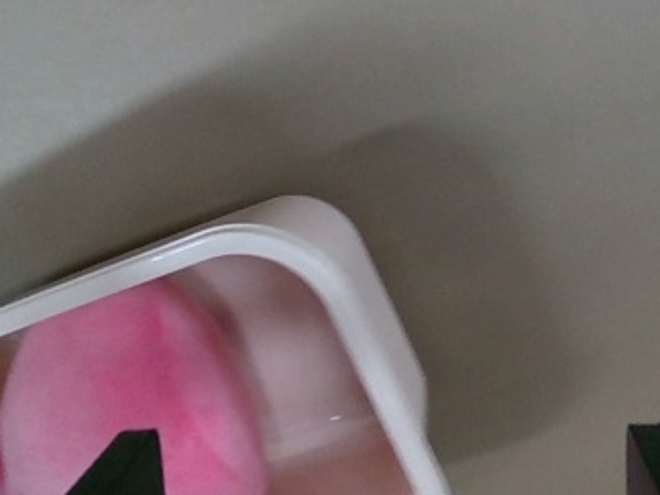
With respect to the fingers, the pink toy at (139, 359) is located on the left.
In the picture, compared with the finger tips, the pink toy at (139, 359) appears higher.
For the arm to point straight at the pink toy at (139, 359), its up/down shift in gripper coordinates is 8.6 centimeters down.
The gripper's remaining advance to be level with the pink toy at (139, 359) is 26.7 centimeters.
